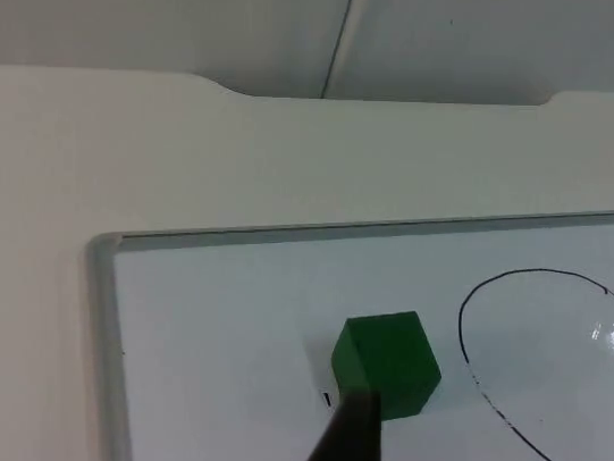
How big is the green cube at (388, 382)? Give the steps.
Real size ~ 6.6 cm
Endpoints: (378, 316), (394, 418)
Size in the image = sqrt((394 - 378)**2 + (418 - 316)**2) = 103 px
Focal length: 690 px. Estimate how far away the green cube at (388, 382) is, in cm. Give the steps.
Distance from the camera = focal length * real size / size in the image = 690 * 6.6 / 103 = 44.2 cm
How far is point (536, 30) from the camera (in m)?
0.741
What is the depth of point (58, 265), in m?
0.462
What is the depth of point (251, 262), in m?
0.507
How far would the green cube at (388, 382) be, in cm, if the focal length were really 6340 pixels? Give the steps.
Distance from the camera = focal length * real size / size in the image = 6340 * 6.6 / 103 = 406.3 cm
